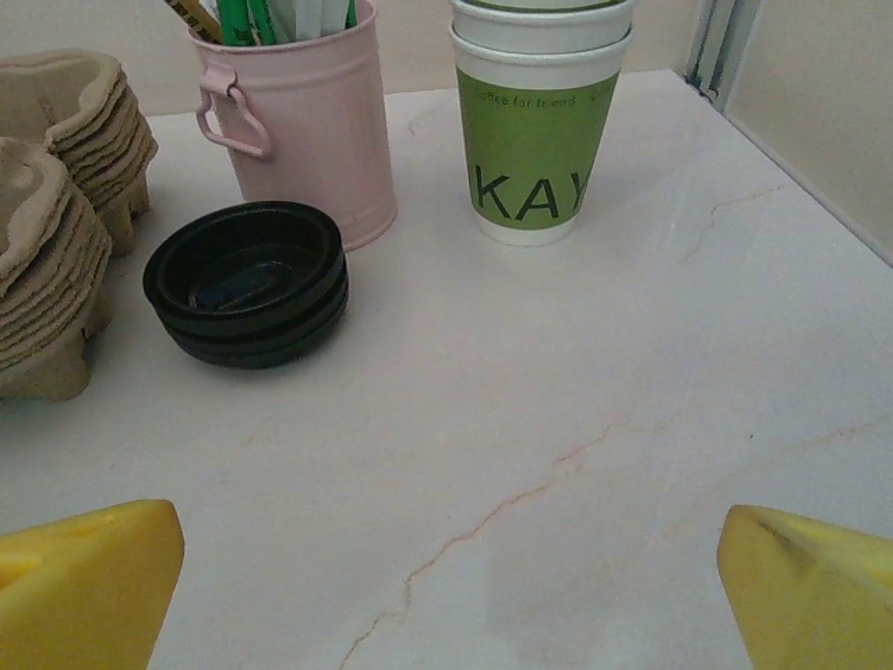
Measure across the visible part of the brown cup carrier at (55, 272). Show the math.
Physical span ≈ 10.5 cm
Edge pixels: (55, 159), (55, 398)
Span in pixels = 398 − 159 = 239 px
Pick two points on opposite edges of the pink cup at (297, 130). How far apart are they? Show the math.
Physical span ≈ 9.2 cm
Edge pixels: (209, 140), (385, 121)
Span in pixels = √((385 − 209)² + (140 − 121)²) = 177 px
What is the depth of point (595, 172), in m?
0.37
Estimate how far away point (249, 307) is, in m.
0.23
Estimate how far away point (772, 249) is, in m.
0.31
